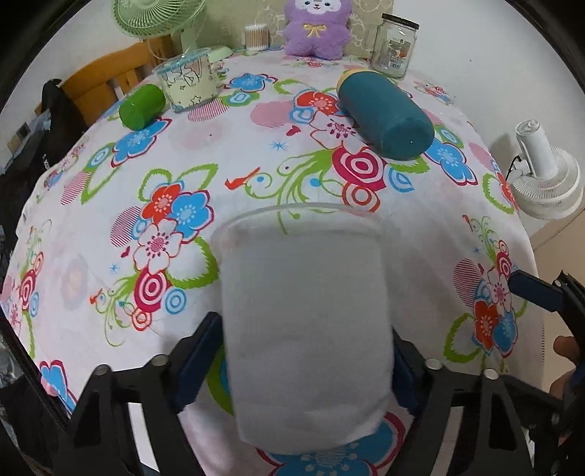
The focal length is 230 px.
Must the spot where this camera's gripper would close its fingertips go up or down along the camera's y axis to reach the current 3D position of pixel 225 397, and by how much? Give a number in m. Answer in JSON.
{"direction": "down", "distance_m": 0.042}

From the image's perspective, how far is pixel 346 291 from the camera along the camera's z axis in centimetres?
8.8

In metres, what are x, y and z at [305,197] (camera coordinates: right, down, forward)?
(0.008, -0.041, 0.157)

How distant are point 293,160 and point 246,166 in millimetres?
39

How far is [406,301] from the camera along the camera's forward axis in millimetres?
126

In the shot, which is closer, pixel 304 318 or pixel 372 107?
pixel 304 318

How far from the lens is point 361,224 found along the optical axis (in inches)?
5.84

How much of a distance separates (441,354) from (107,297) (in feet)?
0.76

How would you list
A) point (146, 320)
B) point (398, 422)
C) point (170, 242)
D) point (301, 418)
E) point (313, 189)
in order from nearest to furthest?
point (301, 418) → point (398, 422) → point (146, 320) → point (170, 242) → point (313, 189)

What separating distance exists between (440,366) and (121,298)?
18.5cm

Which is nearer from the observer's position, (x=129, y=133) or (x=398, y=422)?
(x=398, y=422)

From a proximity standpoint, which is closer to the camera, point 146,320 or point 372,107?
point 146,320

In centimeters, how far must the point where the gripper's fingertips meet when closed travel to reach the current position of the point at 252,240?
5.3

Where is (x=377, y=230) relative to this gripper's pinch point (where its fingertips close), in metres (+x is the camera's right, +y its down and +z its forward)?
(0.057, -0.052, 0.017)

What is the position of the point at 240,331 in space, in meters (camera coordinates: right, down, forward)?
(-0.022, 0.030, 0.085)

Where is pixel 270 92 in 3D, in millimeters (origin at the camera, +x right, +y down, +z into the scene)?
(-32, -212, 235)

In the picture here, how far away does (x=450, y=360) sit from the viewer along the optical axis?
0.11 m

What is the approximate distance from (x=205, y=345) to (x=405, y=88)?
1.497ft

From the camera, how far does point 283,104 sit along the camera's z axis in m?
0.22

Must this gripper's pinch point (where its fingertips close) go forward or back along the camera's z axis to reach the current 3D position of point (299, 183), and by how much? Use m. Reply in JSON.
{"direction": "forward", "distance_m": 0.032}

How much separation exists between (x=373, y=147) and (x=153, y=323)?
22.9 centimetres

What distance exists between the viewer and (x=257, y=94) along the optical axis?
231 mm

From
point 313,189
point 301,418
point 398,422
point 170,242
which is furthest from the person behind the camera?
point 313,189

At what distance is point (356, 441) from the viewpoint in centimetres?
9.0

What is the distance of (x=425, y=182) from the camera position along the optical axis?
0.17m

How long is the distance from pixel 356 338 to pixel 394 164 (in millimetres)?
165

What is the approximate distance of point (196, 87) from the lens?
0.625 feet
